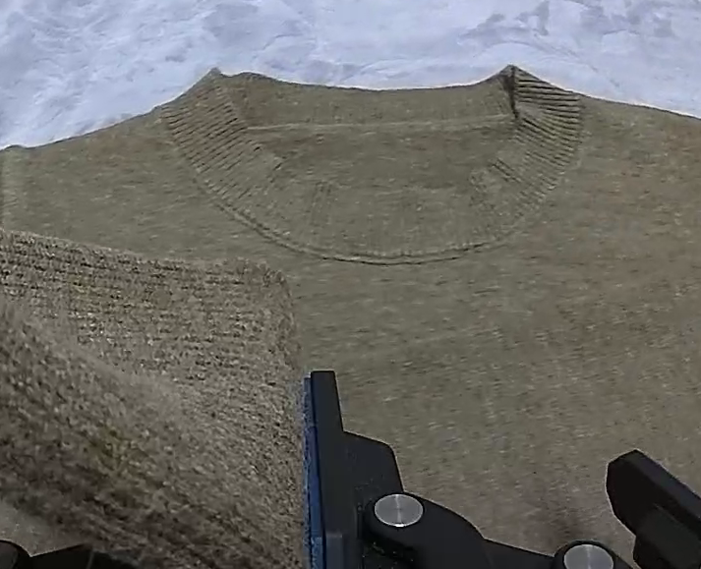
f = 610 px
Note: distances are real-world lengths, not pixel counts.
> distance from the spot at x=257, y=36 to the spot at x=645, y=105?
About 19.8 cm.
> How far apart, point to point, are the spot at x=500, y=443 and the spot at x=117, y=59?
About 24.9 cm.
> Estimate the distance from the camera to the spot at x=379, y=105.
About 26.4 cm.
